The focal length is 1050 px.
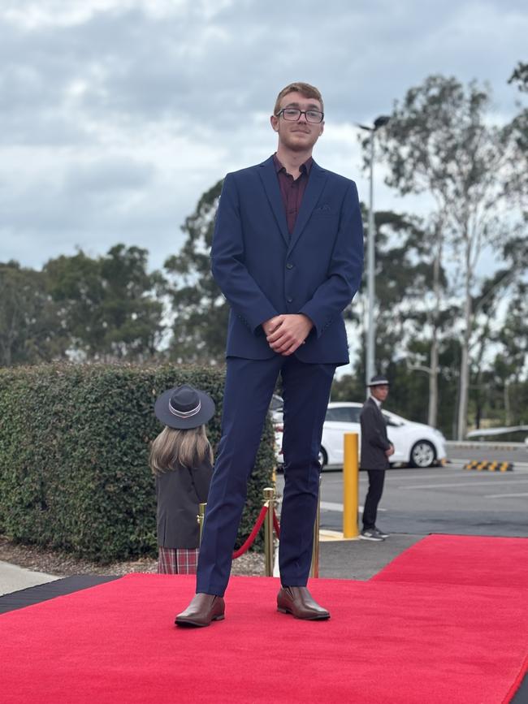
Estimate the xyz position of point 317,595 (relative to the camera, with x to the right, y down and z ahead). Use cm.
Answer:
(23, 106, 459)

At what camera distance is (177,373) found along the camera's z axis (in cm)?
898

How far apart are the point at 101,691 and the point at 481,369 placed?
5199 centimetres

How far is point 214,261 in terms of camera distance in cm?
415

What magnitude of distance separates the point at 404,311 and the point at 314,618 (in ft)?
154

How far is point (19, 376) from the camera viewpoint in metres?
9.73

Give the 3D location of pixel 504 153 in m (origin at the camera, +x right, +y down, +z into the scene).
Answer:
(9.88, -8.13, 43.19)

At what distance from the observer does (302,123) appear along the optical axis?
4219 mm

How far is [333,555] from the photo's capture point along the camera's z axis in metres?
10.1

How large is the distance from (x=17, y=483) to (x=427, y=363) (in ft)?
142

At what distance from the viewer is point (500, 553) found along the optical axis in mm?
7934

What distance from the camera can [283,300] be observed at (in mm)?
4121

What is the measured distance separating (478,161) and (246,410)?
40.9 meters

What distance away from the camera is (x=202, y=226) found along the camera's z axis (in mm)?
52062

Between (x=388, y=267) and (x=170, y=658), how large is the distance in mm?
47372

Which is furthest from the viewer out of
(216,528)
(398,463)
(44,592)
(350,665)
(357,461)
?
(398,463)

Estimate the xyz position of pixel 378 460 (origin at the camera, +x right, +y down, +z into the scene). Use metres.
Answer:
(1.28, 1.22, 11.80)

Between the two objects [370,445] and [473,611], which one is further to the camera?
[370,445]

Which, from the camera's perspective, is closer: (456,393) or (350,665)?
(350,665)

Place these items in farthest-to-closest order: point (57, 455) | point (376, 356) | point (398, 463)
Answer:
point (376, 356)
point (398, 463)
point (57, 455)

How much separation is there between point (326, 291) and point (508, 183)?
40946mm

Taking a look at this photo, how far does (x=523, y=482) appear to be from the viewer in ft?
64.1

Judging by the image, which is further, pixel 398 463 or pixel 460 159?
pixel 460 159
